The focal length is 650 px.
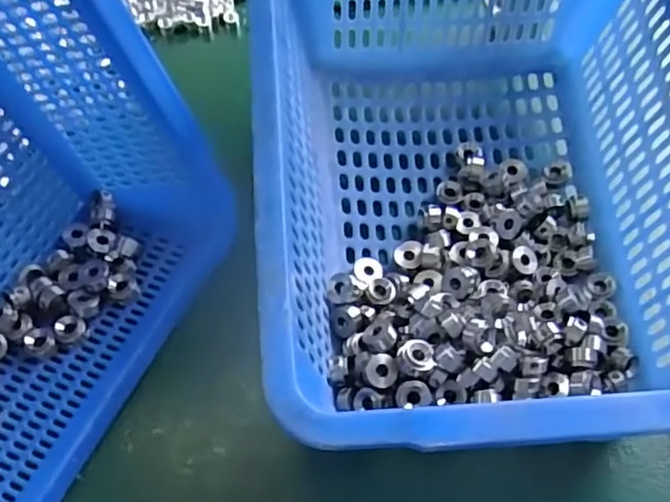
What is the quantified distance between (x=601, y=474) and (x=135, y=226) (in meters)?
0.351

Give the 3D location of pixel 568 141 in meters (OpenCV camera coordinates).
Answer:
(0.175, -0.077, 0.507)

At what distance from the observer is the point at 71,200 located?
0.466 meters

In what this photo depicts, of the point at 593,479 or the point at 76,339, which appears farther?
the point at 76,339

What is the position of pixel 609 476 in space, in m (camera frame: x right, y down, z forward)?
(0.168, 0.139, 0.376)

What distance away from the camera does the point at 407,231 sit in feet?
1.557

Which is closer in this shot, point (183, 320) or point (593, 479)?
point (593, 479)

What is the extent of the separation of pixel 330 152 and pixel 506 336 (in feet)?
0.639

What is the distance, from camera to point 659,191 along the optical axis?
417mm

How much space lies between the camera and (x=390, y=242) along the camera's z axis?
18.41 inches

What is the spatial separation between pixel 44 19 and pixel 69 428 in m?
0.227

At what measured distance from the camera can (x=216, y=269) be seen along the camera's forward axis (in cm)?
43.2

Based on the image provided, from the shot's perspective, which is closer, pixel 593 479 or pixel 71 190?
pixel 593 479

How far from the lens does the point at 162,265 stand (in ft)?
1.465

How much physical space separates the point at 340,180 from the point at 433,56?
12.5cm

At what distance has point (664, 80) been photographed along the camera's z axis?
428 millimetres

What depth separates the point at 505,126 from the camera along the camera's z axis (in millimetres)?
518

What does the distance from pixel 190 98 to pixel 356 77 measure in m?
0.157

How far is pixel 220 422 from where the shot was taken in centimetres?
39.1

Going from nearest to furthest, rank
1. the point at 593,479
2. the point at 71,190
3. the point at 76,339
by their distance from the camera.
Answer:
1. the point at 593,479
2. the point at 76,339
3. the point at 71,190

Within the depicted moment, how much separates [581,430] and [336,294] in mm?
178

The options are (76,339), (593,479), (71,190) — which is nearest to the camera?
(593,479)

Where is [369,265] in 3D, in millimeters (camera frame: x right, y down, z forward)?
(24, 13, 443)
